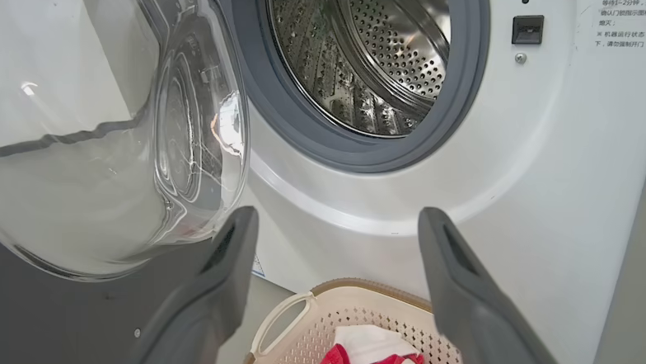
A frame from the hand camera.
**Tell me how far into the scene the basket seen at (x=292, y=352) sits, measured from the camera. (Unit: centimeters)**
54.1 centimeters

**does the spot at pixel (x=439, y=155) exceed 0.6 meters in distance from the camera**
no

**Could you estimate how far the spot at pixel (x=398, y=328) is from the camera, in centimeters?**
55.4 centimeters

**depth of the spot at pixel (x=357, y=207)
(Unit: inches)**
21.1 inches

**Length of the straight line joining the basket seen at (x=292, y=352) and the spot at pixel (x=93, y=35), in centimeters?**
43.3 centimeters

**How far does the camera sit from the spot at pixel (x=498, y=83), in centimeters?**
35.1 centimeters

